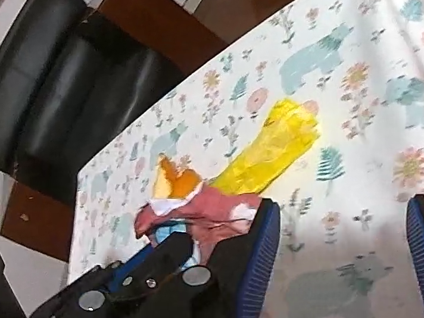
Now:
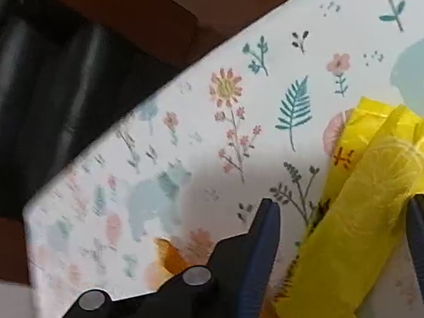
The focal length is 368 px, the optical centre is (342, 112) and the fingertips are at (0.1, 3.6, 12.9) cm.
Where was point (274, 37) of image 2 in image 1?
[235, 53]
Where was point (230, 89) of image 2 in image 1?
[213, 80]
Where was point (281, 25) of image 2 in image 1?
[239, 47]
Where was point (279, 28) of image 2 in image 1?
[238, 48]
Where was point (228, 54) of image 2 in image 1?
[214, 62]
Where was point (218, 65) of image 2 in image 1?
[209, 68]
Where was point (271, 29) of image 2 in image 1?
[235, 49]
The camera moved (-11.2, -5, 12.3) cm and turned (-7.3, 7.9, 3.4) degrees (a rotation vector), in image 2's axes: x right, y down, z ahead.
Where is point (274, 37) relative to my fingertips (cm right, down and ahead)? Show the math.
In image 1: (235, 53)
Lens distortion: small
With the camera's turn undone = (235, 53) rotated by (7.3, -7.9, -3.4) degrees = (168, 8)
Disparity in x = 168 - 274 = -106 px
Pixels from centre = 168 - 342 = -174 px
Depth = (focal length * move right - pixels from centre * move ahead) / disparity = (368 * (-11.2) - (-174) * 12.3) / (-106) = (-4121.6 - (-2140.2)) / (-106) = -1981.4 / (-106) = 18.7 cm
Right of the camera: about -3.6 cm
Down from the camera: about -3.9 cm
From the fingertips = (right, down, depth) - fingertips = (-3.6, -3.9, 18.7) - (0.1, 3.6, 12.9) = (-3.7, -7.5, 5.8) cm
Between the fingers? no
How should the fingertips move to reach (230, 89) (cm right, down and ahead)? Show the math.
In image 1: (213, 80)
Lens distortion: too large to triangulate
Depth by eye: about 18.6 cm
Right of the camera = (x - centre x) * depth / focal length = (230 - 342) * 18.6 / 368 = -5.7 cm
Down from the camera = (y - centre y) * depth / focal length = (89 - 112) * 18.6 / 368 = -1.2 cm
From the fingertips = (right, down, depth) - fingertips = (-5.7, -1.2, 18.6) - (0.1, 3.6, 12.9) = (-5.8, -4.8, 5.7) cm
Between the fingers? no
